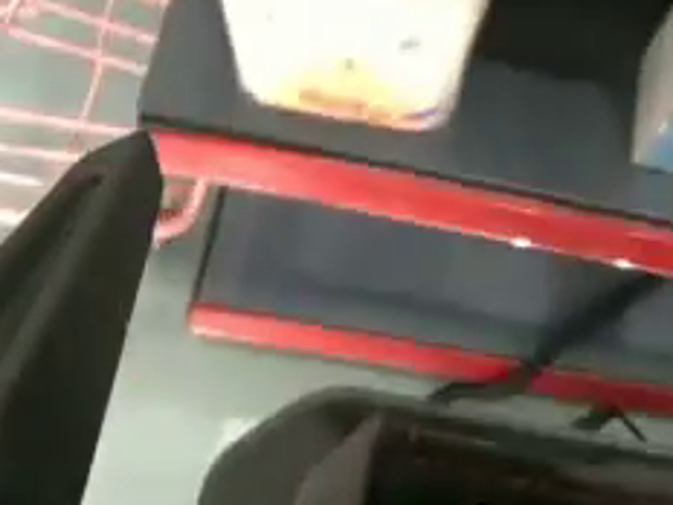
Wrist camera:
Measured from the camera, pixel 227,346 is 46.4 inches away.
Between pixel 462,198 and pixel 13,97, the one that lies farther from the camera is pixel 13,97.
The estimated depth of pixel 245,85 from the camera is 27.6 inches.
